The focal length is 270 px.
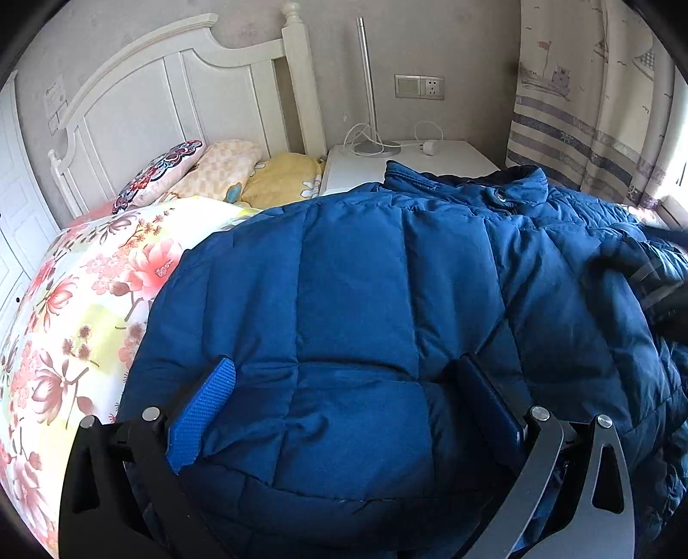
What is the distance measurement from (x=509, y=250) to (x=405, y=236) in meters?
0.060

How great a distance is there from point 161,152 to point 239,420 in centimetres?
108.8

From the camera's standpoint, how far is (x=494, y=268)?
117mm

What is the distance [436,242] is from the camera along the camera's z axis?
0.415 ft

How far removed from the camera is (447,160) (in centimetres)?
64.9

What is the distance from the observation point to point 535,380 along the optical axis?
0.295 ft

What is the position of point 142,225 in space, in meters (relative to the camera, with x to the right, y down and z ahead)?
(-0.222, -0.065, 0.224)

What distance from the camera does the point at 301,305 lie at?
0.113 meters

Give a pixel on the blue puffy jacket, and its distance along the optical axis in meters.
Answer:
(365, 301), 0.113 meters

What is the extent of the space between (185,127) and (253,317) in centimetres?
97.2

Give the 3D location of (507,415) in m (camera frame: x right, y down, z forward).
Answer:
(0.050, 0.040, 0.063)

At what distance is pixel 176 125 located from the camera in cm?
67.9

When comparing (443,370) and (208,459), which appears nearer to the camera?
(208,459)

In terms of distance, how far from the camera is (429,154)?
673 millimetres

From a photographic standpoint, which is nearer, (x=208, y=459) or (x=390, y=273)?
(x=208, y=459)

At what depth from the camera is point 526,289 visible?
0.363 feet

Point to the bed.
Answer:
(86, 301)

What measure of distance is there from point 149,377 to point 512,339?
0.172m

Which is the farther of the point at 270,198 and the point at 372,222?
the point at 270,198
